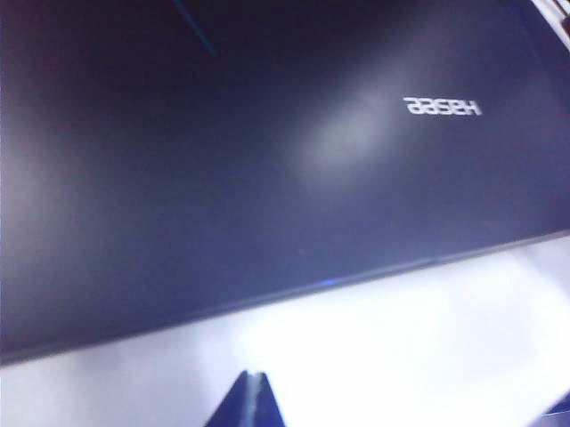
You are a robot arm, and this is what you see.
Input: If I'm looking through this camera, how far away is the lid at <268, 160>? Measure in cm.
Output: roughly 14.9 centimetres
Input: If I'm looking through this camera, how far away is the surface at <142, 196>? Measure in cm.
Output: roughly 12.3 centimetres
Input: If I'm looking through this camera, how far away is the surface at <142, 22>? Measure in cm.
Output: roughly 15.6 centimetres
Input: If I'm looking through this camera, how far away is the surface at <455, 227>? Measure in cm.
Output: roughly 17.3 centimetres
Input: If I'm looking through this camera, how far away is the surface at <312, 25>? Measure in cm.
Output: roughly 19.6 centimetres
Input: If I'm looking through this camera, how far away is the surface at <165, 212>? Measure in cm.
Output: roughly 12.4 centimetres
